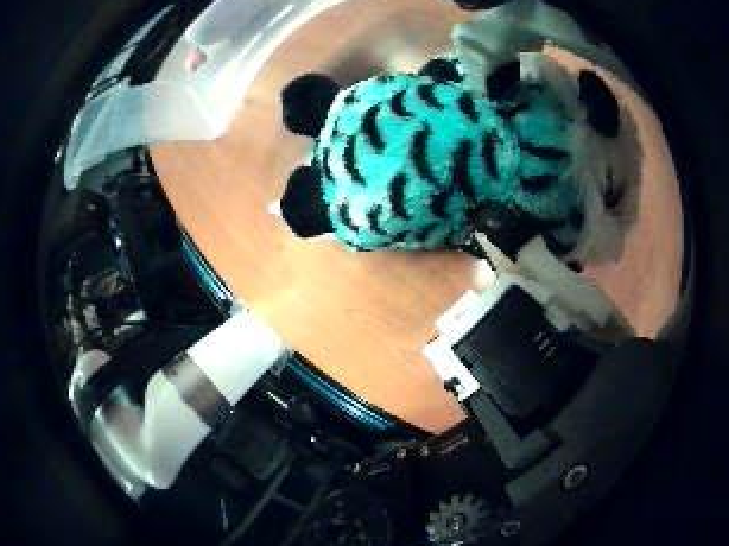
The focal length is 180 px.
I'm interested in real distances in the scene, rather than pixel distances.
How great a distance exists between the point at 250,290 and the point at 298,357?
0.158m

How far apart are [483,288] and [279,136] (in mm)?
184

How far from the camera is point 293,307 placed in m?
0.165

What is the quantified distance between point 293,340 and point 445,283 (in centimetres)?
16.8

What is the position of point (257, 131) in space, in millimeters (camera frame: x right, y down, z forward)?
(-91, -119, 110)

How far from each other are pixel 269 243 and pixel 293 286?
1.72 inches

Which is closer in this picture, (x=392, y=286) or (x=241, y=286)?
(x=392, y=286)

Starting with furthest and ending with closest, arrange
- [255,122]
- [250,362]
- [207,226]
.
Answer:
[250,362] > [207,226] > [255,122]

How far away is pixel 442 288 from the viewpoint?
111 millimetres

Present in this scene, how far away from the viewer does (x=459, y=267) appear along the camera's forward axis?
4.05 inches

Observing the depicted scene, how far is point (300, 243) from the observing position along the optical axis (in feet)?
0.443

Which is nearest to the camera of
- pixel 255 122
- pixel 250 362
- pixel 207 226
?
pixel 255 122

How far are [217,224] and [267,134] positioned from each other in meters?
0.122

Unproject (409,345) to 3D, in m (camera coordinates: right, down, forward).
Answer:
(0.036, 0.059, 0.137)

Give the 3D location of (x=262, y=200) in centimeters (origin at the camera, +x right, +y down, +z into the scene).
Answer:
(-8.7, -6.1, 13.2)

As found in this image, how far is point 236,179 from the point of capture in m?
0.134

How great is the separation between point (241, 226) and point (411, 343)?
7.49 inches

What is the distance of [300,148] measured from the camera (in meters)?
0.106

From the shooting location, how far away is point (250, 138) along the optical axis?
0.114 m

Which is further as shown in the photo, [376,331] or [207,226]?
[207,226]

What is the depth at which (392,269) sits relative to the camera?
0.118 meters

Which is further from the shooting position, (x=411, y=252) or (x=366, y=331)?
(x=366, y=331)

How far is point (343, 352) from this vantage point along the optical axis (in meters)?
0.166
